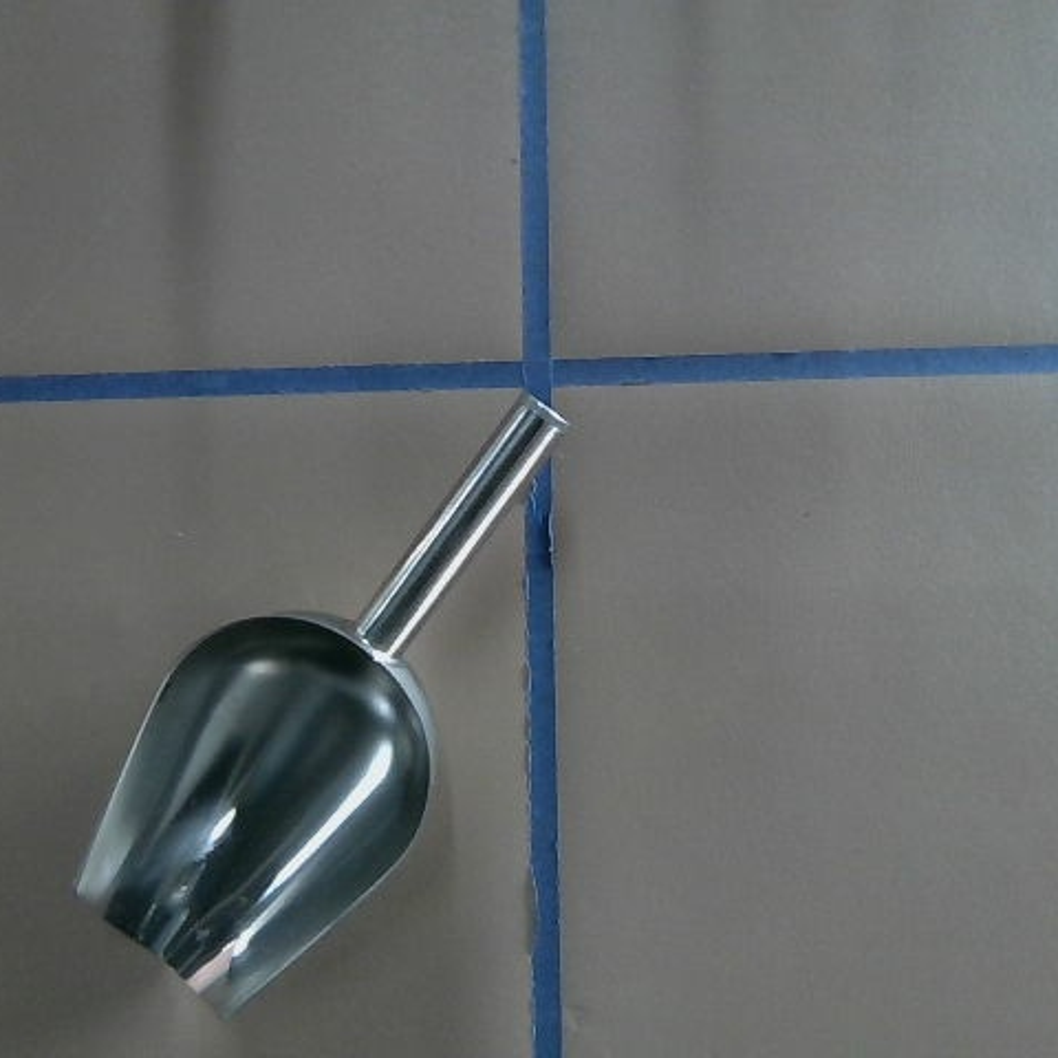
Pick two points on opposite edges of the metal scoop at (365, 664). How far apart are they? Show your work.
Real span ≈ 23.4 cm
Edges: (143, 945), (562, 416)
Span in the image = √((562 − 143)² + (945 − 416)²) = 675 px
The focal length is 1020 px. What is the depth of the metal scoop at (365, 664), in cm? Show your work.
Depth = focal length × real span ÷ span in the image = 1020 × 23.4 ÷ 675 = 35.4 cm
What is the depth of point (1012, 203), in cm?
36.9
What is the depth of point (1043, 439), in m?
0.36
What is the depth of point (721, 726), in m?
0.36
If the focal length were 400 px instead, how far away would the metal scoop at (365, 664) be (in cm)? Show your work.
Depth = focal length × real span ÷ span in the image = 400 × 23.4 ÷ 675 = 13.9 cm
